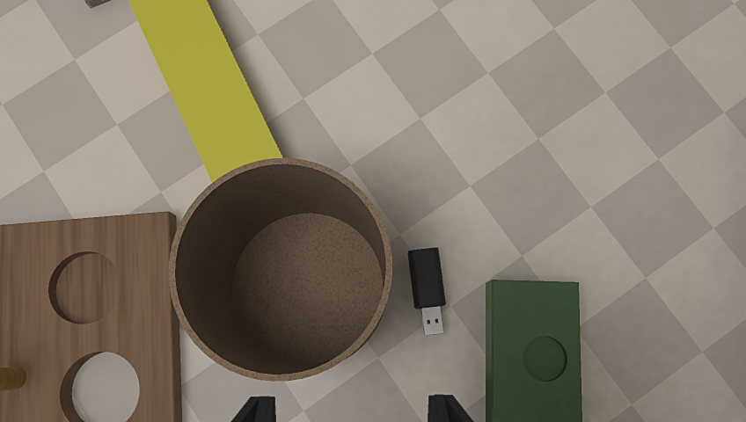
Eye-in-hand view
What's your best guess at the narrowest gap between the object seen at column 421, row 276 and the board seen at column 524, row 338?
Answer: 1.9 cm
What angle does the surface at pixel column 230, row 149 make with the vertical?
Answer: 90 deg
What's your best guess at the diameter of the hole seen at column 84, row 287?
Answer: 3.1 cm
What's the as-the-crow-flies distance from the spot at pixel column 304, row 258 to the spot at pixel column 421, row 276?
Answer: 5.3 cm
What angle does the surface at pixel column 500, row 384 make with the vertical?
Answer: 90 deg
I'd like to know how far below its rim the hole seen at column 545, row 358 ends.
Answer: 0.5 cm
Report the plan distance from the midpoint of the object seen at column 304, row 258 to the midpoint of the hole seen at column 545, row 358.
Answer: 10.5 cm
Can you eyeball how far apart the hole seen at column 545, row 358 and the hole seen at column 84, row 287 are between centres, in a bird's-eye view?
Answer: 19.9 cm
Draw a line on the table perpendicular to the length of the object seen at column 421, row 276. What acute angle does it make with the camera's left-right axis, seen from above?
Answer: 5 deg
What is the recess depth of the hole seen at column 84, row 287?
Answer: 0.7 cm
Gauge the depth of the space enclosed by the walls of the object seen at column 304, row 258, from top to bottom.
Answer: 8.7 cm
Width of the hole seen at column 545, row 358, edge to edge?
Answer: 1.8 cm
